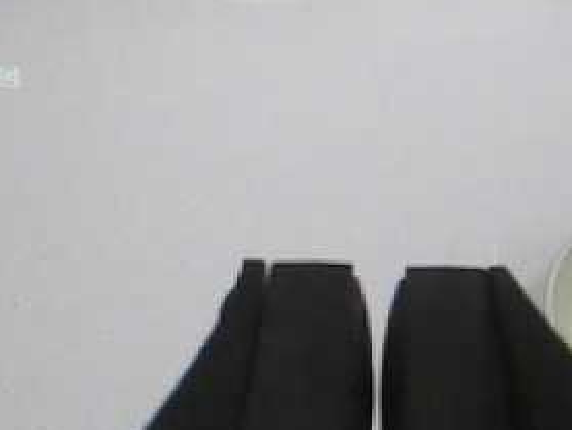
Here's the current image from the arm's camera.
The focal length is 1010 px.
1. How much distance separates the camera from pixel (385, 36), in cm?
68.6cm.
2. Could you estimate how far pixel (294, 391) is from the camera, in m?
0.091m.
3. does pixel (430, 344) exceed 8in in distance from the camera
Nope.
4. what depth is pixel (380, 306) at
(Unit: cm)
42.4cm.
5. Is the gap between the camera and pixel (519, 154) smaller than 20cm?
Nope.
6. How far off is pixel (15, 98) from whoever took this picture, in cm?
64.8cm.
